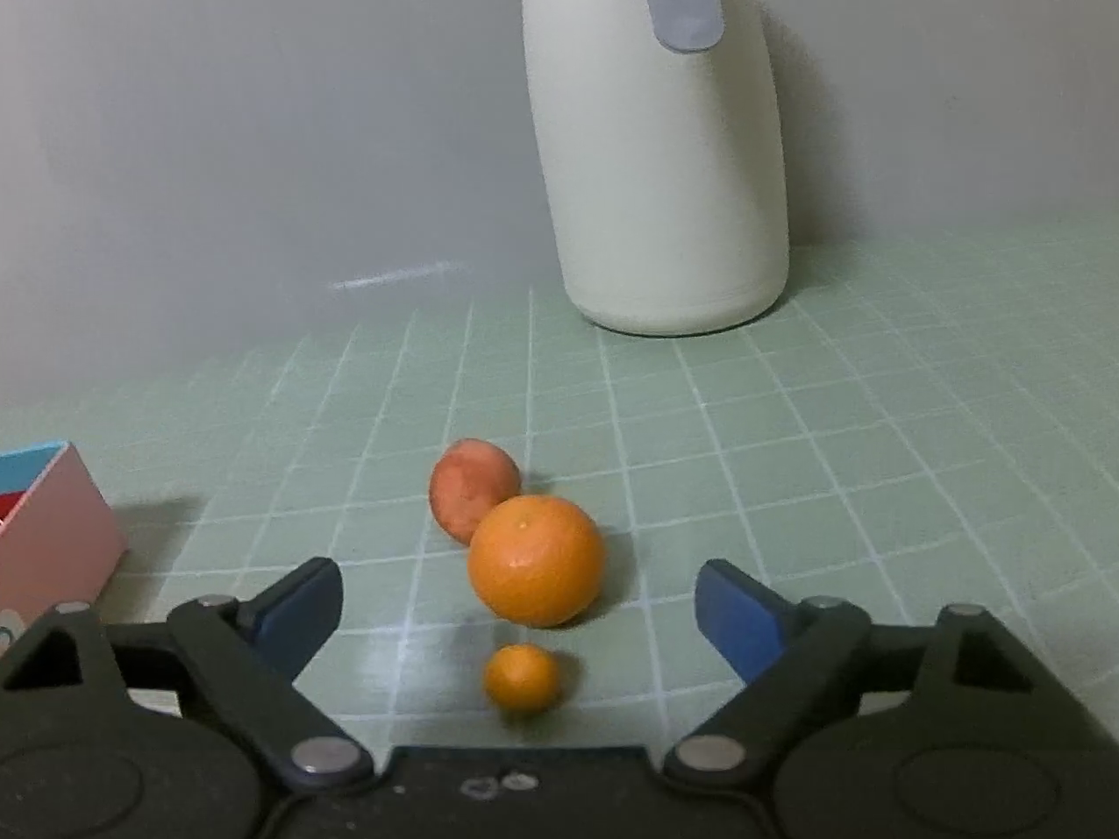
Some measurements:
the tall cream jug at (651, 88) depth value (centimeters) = 25.4
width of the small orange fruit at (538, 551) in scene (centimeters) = 3.6
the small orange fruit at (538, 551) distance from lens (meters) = 0.168
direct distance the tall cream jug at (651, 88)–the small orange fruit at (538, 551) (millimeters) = 202
